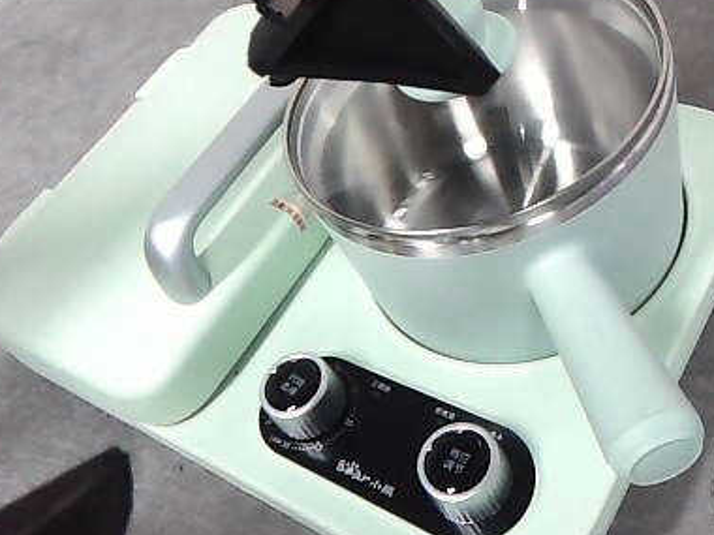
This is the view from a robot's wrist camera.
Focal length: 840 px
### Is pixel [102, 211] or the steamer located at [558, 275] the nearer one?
the steamer located at [558, 275]

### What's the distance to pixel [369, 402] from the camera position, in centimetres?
about 37.0 cm

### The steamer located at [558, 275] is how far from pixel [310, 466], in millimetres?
about 141 mm

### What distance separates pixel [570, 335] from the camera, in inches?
about 11.0 in

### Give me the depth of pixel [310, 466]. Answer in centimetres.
about 36.3 cm

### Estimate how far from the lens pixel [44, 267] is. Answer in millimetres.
about 457 mm

